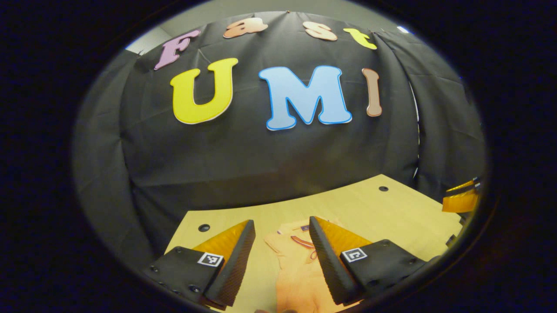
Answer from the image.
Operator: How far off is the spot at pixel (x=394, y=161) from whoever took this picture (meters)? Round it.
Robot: about 0.71 m
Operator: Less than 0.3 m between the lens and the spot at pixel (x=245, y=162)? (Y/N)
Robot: N
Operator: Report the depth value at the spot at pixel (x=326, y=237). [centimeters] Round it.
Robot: about 9 cm
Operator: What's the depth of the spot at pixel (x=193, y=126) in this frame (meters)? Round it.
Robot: about 0.53 m
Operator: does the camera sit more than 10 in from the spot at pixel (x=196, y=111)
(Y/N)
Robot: Y
